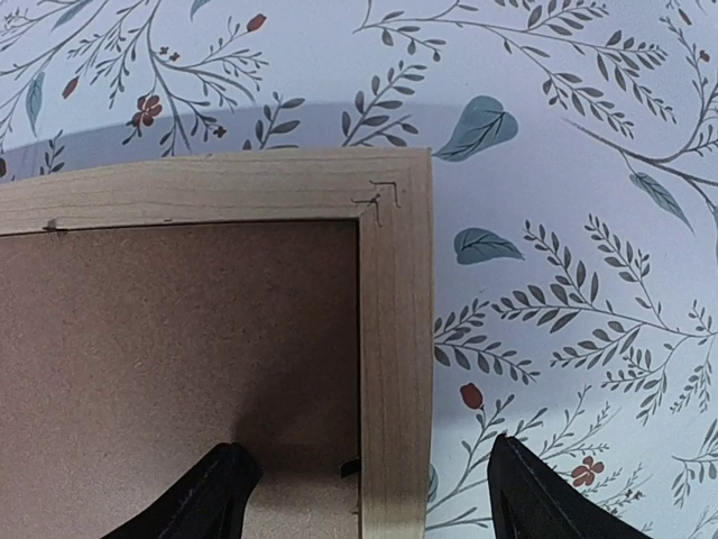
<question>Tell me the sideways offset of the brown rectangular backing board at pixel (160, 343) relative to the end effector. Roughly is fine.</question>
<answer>6 cm to the left</answer>
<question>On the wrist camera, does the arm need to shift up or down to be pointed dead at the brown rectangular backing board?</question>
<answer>Up</answer>
